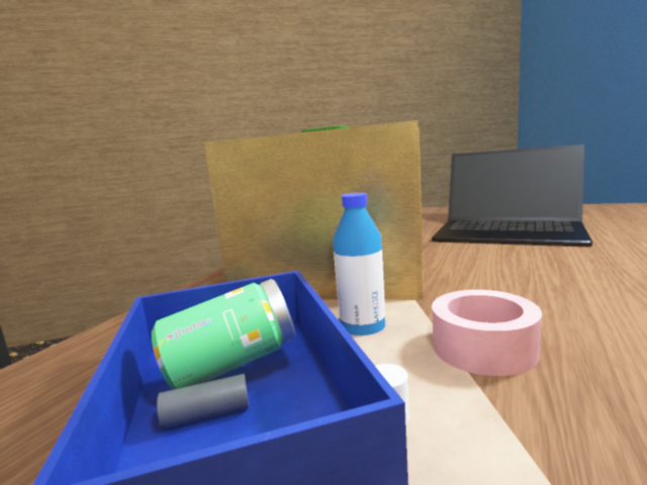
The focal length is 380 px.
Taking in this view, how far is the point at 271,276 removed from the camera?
0.498 meters

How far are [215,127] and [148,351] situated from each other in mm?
2373

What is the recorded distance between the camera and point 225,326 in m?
0.349

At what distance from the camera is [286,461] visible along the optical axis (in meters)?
0.216

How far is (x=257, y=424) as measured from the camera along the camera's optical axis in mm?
329

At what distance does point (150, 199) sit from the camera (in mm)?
2554

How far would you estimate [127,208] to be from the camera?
2.525m

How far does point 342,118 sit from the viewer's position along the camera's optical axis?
9.263 ft

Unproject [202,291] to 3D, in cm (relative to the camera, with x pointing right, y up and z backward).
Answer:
(-15.0, -6.1, -47.7)

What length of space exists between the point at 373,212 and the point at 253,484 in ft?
1.319

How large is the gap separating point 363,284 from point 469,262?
0.353m

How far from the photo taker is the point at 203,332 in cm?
34.5

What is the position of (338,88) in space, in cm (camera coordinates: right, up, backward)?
(10.6, 111.3, -277.2)

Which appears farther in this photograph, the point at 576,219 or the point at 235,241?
the point at 576,219

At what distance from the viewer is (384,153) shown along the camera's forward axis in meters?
0.533

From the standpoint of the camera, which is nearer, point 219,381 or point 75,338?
point 219,381

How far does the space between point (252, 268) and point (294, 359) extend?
22.7 centimetres

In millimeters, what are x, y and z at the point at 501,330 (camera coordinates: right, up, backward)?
(168, -83, -362)

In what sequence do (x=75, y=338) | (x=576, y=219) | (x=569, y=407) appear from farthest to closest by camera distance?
(x=576, y=219), (x=75, y=338), (x=569, y=407)

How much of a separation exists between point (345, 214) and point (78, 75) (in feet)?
8.418

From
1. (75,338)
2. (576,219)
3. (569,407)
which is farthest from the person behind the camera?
(576,219)

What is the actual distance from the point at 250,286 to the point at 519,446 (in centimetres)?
26.1

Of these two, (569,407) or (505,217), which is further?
(505,217)
